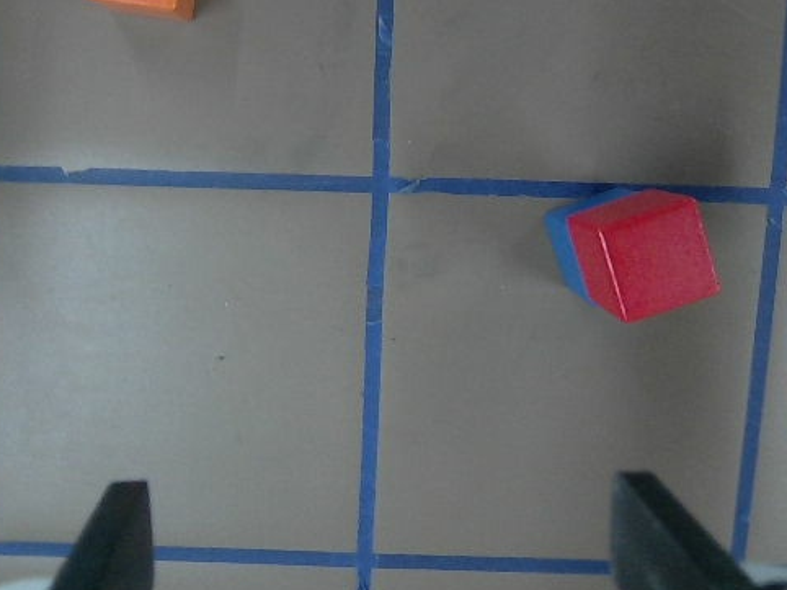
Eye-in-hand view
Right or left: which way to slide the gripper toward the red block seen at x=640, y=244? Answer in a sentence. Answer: From the hand's current position, the red block seen at x=640, y=244 is to the right.
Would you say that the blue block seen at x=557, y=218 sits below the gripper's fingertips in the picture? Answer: No.
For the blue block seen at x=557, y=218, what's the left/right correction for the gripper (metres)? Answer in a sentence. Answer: The lateral shift required before the jaws line up with the blue block seen at x=557, y=218 is 0.123 m right.
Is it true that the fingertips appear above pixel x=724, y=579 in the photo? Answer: Yes.
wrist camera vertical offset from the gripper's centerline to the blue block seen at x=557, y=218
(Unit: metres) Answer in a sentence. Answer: To line the gripper up with the blue block seen at x=557, y=218 in its own frame, it must move 0.033 m up.
